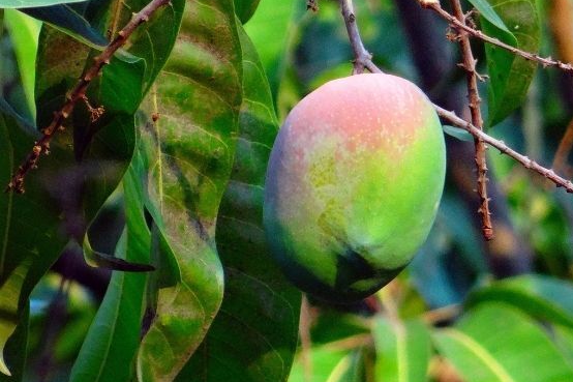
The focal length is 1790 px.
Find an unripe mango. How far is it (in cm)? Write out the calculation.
Position in the image: (353, 185)
Edges: (315, 295), (390, 76)
Size in pixels = √((390 − 315)² + (295 − 76)²) = 231 px
True size ≈ 9.9 cm
Distance from the camera = focal length × true size ÷ size in pixels = 1790 × 9.9 ÷ 231 = 76.7 cm
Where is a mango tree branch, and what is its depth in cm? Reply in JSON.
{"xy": [461, 121], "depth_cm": 79.7}
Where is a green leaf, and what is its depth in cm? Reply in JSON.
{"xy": [247, 271], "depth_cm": 90.2}
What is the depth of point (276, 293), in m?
0.905
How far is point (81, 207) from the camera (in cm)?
82.7
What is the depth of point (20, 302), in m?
0.859
